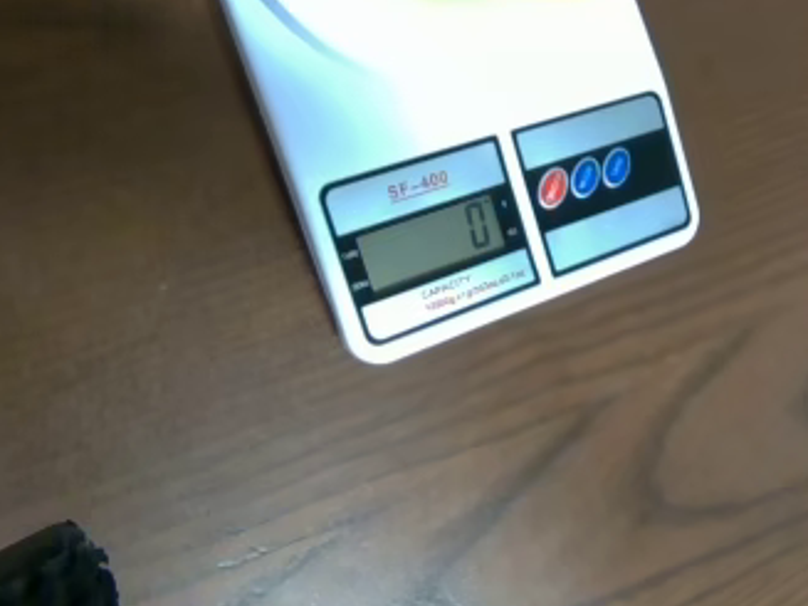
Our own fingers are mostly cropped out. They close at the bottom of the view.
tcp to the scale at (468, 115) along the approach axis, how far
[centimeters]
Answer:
Approx. 21.0 cm.
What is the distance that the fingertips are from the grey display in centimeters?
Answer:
19.2 cm from the fingertips.
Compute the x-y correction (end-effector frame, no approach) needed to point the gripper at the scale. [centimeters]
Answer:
Move 0.9 cm to the left and 0.6 cm up.
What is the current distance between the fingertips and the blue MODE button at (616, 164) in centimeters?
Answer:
Close to 23.3 cm.
